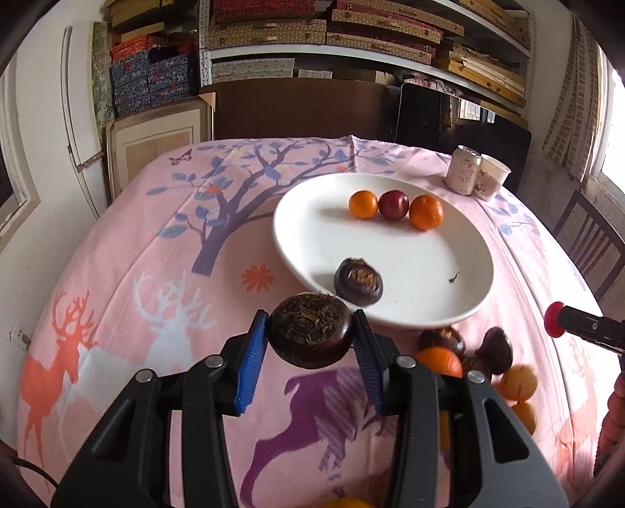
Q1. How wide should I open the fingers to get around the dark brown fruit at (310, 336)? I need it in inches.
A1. 1.5 inches

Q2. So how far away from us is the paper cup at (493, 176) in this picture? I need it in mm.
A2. 347 millimeters

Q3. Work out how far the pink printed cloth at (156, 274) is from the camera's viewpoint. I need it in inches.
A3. 8.5 inches

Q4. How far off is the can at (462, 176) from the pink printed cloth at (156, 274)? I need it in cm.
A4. 51.2 centimeters

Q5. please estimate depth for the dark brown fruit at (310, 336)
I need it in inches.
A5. 4.0 inches

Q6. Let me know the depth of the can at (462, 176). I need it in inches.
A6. 14.7 inches

